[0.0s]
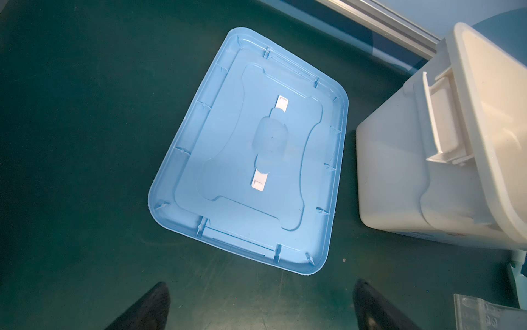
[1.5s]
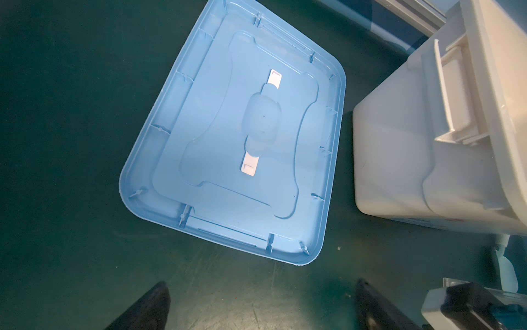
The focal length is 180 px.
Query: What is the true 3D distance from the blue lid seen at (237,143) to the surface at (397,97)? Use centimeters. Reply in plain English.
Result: The blue lid seen at (237,143) and the surface at (397,97) are 21.8 cm apart.
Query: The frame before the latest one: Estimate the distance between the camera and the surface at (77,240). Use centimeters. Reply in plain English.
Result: The camera is separated from the surface at (77,240) by 18.9 cm.
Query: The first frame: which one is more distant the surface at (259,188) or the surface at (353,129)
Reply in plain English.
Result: Comparing the surface at (259,188) with the surface at (353,129), the object at greater depth is the surface at (353,129).
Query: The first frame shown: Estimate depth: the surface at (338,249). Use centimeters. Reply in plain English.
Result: The distance from the camera to the surface at (338,249) comes out to 28.1 cm.
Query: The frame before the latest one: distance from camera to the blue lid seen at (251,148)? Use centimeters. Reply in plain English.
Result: The depth of the blue lid seen at (251,148) is 27.1 cm.
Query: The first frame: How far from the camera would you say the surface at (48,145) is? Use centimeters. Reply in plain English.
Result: The range from the camera to the surface at (48,145) is 20.1 cm.
